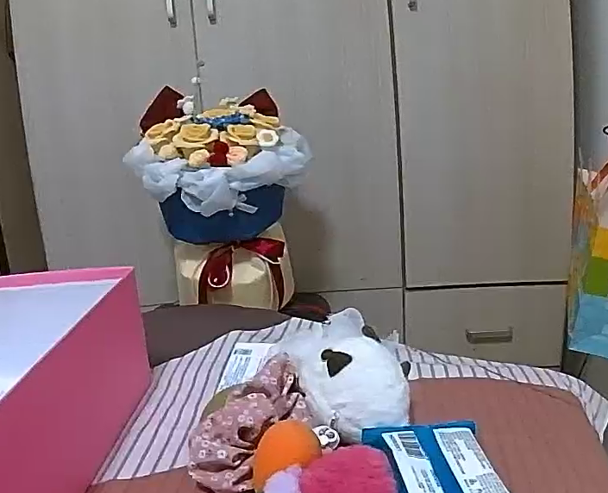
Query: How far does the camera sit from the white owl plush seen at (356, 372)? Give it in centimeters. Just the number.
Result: 43.5
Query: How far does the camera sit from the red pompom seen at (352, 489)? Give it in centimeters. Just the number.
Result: 35.0
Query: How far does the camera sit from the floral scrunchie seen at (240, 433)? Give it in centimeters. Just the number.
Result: 40.3
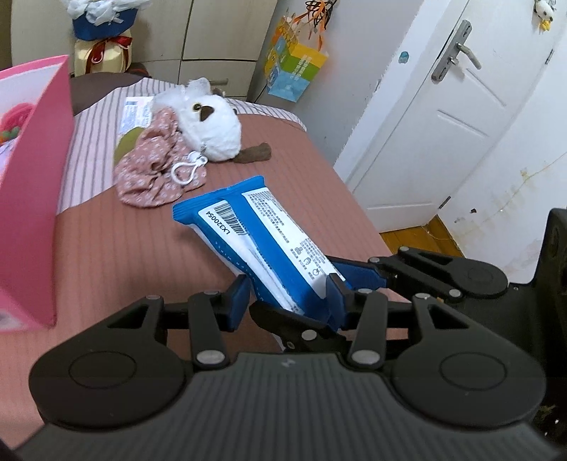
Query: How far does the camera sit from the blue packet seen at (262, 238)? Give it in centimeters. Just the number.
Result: 17.1
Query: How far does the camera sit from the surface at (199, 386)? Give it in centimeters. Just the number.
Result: 4.9
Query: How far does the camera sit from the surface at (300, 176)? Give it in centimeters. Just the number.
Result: 35.3
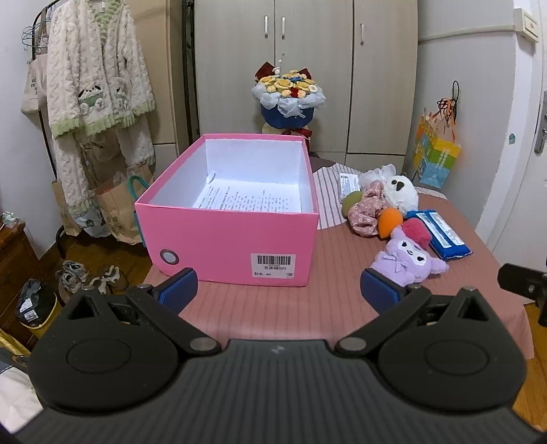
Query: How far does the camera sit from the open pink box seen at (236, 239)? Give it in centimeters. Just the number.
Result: 26.8
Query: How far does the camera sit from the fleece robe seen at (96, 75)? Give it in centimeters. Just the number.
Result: 70.5
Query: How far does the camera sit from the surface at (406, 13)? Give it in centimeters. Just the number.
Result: 82.7
